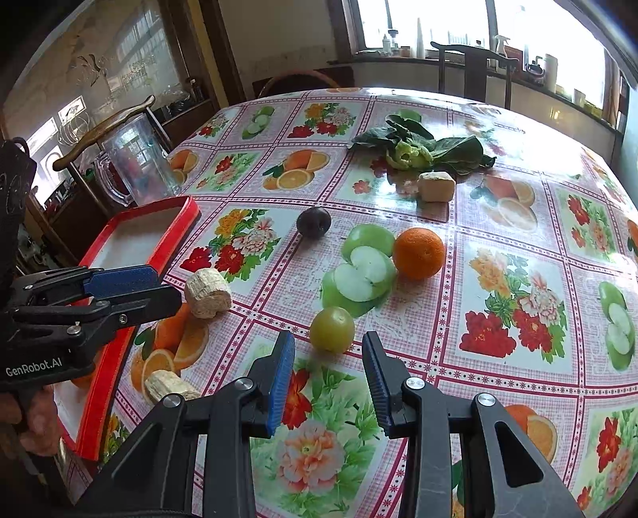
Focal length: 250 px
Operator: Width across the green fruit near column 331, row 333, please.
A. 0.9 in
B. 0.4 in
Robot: A.
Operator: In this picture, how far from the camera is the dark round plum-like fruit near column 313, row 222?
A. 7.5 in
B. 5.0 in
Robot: A.
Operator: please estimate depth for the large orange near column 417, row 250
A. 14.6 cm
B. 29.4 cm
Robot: A.
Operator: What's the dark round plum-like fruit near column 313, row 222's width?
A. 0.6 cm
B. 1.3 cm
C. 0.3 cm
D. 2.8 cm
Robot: D.
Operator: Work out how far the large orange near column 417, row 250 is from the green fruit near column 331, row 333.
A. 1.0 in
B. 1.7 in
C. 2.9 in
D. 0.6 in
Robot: C.
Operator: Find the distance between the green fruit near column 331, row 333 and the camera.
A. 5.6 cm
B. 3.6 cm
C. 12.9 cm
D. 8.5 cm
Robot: C.
